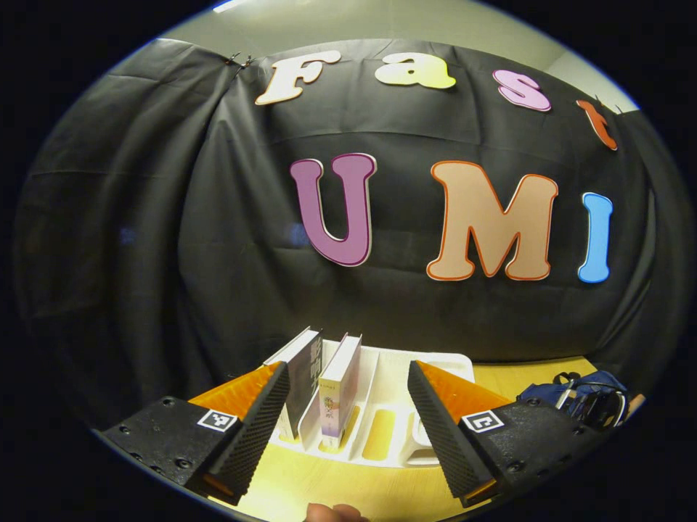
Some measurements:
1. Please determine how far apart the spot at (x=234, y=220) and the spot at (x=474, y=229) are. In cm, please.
58.5 centimetres.
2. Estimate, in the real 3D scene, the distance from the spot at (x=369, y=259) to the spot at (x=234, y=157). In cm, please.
47.6 centimetres.
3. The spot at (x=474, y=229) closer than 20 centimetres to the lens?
No.
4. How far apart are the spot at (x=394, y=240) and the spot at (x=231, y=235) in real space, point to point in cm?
42.0 centimetres.
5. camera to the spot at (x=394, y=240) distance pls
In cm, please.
49.7 centimetres.
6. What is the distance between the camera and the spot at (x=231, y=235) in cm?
56.5 centimetres.
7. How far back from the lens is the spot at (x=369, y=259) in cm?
52.0 centimetres.
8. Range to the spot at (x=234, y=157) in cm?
52.1 centimetres.
